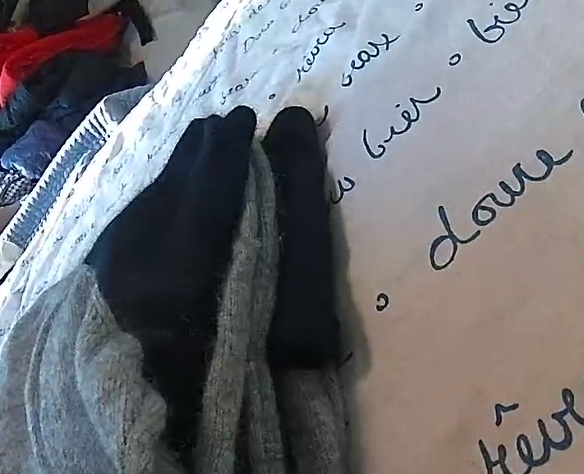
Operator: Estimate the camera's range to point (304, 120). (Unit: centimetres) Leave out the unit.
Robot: 26.6
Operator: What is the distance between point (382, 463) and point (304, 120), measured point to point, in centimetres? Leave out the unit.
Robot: 16.4
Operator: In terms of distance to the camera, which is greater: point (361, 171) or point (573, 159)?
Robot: point (361, 171)
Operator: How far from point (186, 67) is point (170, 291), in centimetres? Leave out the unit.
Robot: 47.5
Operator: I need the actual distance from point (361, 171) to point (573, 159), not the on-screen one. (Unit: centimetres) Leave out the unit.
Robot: 8.9
